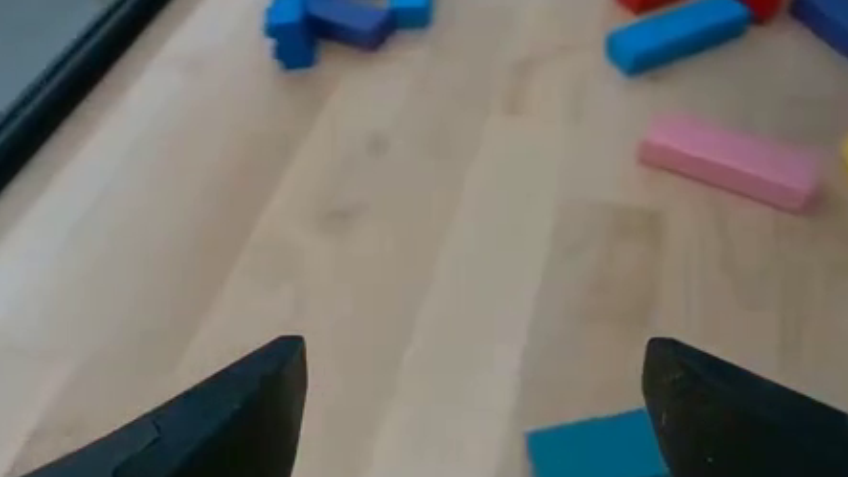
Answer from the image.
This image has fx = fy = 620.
[request] distance gripper fingertips→the blue rectangular brick @ x=594, y=458? Reply in plain English.
[reply] 0.119 meters in a straight line.
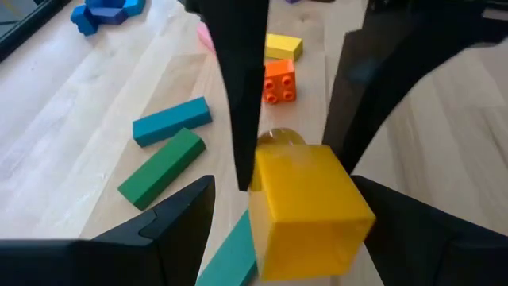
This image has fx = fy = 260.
[request] distance gripper fingertips→the green bar @ x=163, y=166? Reply in plain English.
[reply] 0.130 meters in a straight line.
